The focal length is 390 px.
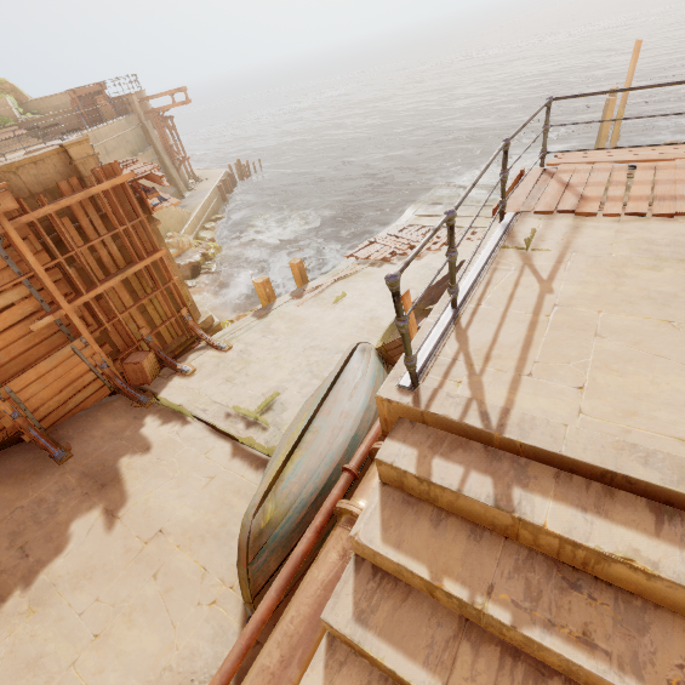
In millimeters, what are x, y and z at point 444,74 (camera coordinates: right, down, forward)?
(18786, -49869, 71990)

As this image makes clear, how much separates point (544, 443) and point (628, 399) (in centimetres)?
69

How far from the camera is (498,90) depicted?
49.4 m

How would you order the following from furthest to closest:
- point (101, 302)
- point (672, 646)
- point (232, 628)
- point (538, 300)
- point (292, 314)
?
point (292, 314), point (101, 302), point (232, 628), point (538, 300), point (672, 646)

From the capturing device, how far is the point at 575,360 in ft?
9.95

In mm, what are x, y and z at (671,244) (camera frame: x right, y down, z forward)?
(3253, -980, 3982)

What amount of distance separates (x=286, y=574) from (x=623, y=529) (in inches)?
132

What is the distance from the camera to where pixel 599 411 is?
2.65 meters

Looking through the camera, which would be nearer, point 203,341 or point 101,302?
point 101,302

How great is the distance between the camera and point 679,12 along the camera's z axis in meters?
72.4

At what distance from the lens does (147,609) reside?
520 centimetres

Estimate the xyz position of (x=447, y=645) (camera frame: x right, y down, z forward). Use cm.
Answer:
(63, 182, 240)

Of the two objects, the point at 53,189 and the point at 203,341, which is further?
the point at 203,341

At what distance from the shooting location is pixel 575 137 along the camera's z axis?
29.2m

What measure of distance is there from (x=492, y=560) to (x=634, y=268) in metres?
3.05

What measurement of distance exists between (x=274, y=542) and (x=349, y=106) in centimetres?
7388

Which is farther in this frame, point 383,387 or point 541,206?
point 541,206

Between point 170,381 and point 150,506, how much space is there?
3685 millimetres

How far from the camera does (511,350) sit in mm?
3236

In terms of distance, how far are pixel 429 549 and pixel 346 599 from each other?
2.23 ft

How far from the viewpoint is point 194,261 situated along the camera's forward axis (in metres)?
20.2

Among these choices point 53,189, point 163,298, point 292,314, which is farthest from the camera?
point 292,314

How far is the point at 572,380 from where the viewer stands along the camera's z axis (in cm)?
290
